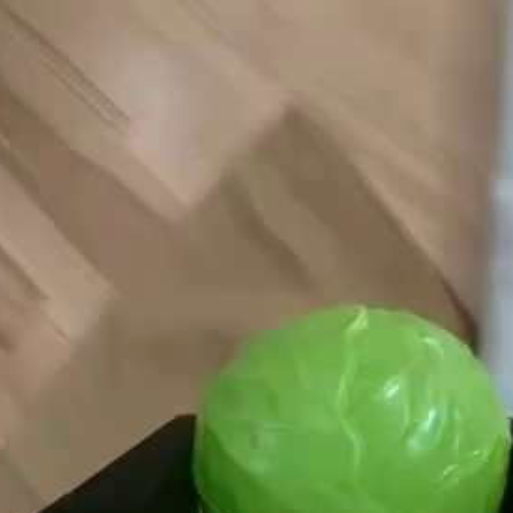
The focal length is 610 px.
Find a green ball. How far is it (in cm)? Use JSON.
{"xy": [356, 431], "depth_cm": 8.2}
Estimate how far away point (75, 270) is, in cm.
30.4
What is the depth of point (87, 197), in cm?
29.8
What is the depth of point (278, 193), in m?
0.255
